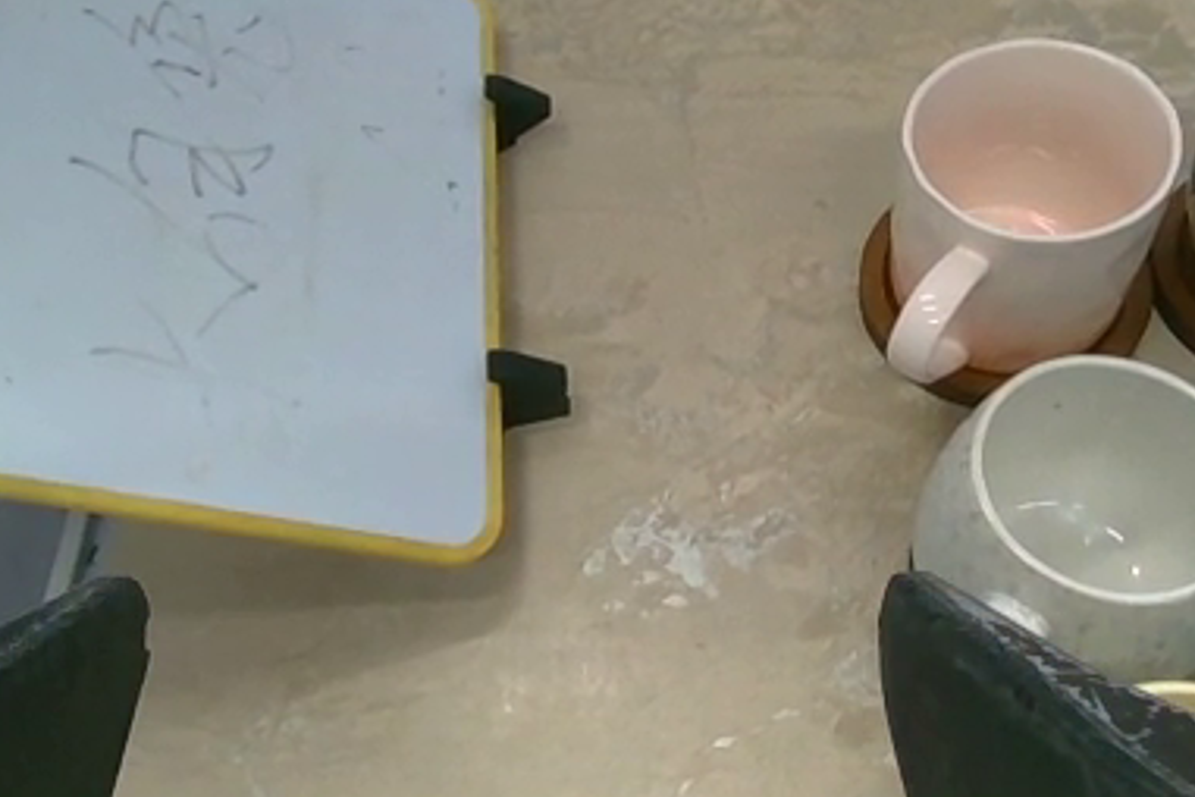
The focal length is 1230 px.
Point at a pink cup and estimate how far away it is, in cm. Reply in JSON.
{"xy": [1039, 174], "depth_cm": 44.1}
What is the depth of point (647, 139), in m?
0.55
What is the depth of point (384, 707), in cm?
42.7
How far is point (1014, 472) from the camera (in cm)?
39.2
